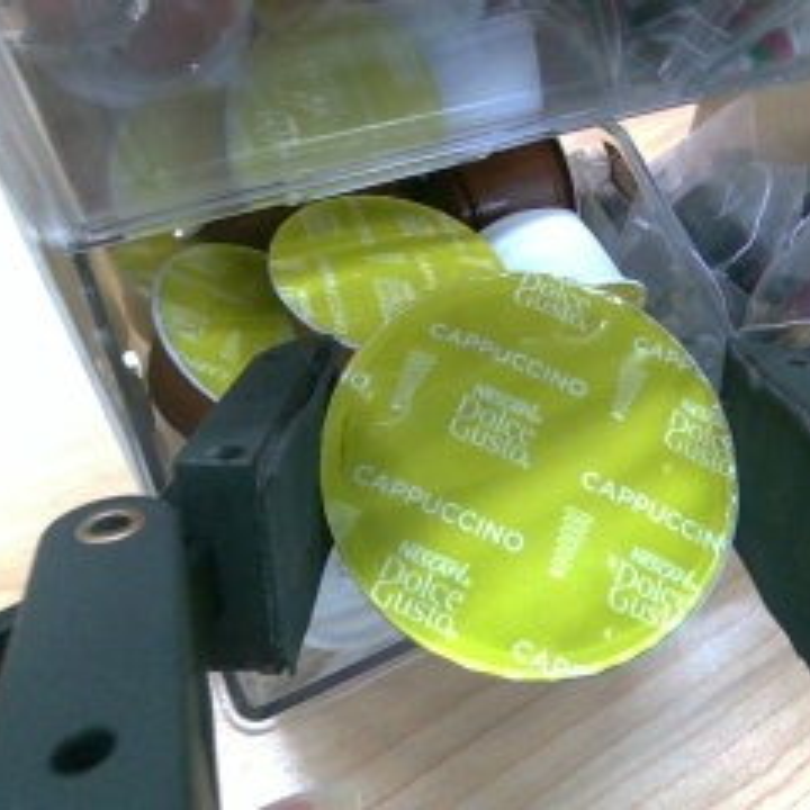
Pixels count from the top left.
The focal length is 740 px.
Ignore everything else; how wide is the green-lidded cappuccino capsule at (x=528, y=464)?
1.9 inches
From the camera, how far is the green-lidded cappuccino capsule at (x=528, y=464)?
3.3 inches
